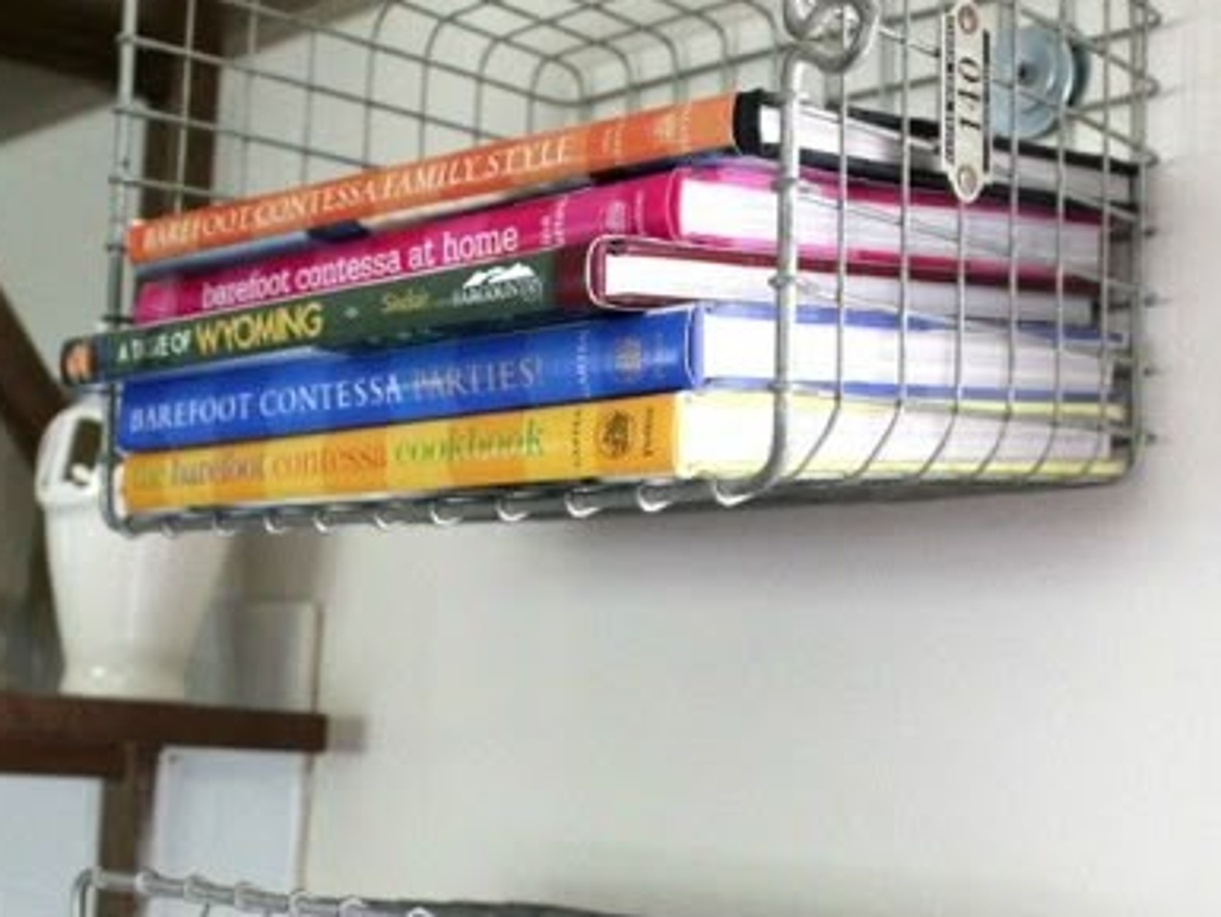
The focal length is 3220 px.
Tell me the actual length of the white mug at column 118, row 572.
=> 124 mm
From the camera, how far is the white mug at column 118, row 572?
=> 1305 mm
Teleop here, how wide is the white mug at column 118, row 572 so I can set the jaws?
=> 76 mm
